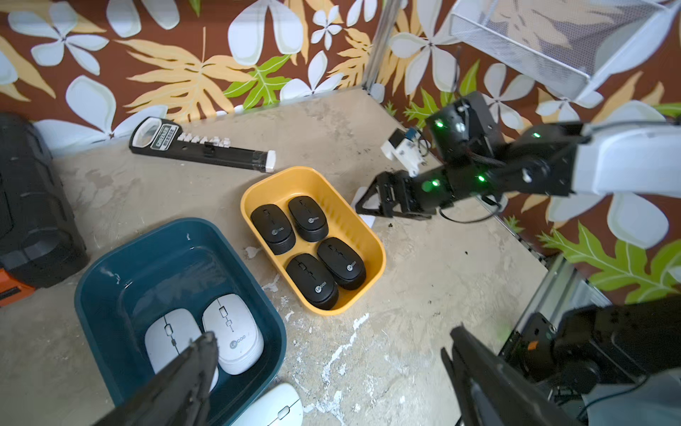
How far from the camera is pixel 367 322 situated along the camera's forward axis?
0.397 meters

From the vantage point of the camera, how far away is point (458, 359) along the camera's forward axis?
0.092 metres

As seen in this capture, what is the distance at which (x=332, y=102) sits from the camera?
71.7 centimetres

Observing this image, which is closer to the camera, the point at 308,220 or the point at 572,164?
the point at 572,164

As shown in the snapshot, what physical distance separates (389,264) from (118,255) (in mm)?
419

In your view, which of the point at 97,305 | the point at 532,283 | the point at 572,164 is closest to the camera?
the point at 572,164

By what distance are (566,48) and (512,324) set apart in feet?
1.670

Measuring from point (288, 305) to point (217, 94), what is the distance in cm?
48.4

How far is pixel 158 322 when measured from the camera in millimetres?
315

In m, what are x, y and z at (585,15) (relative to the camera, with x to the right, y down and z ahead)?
(0.443, -0.325, 0.425)

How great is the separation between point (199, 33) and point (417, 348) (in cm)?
66.9

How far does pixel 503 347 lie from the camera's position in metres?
0.432

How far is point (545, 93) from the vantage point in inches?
20.03

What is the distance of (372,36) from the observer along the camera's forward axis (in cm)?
73.3

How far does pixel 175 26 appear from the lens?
16.94 inches

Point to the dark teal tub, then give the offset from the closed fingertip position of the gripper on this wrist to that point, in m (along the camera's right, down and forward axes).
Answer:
[110, 280], offset (-0.302, 0.038, 0.220)

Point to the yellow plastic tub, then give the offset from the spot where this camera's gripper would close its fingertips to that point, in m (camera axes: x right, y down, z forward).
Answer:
(346,221), offset (0.016, -0.028, 0.354)

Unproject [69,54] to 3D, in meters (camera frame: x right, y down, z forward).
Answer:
(-0.425, -0.228, 0.375)

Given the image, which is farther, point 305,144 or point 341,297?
point 305,144
